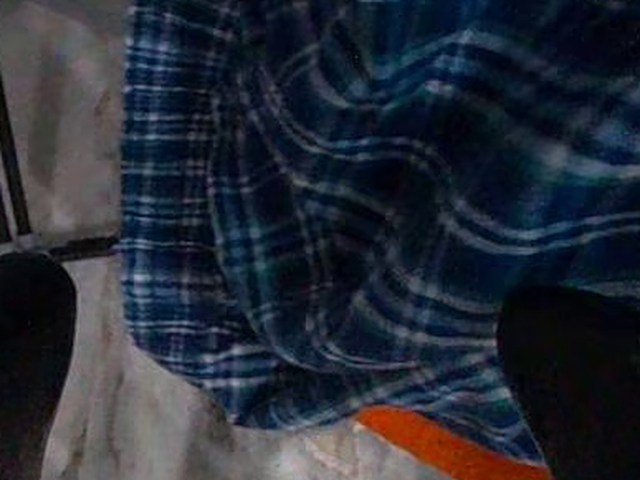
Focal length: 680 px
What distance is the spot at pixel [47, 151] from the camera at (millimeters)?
818
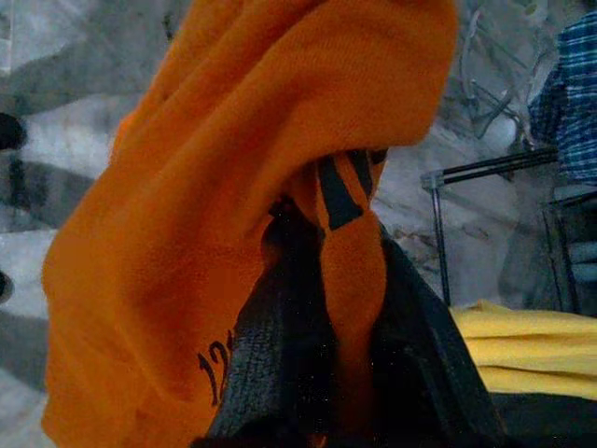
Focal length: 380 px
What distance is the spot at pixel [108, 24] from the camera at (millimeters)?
746
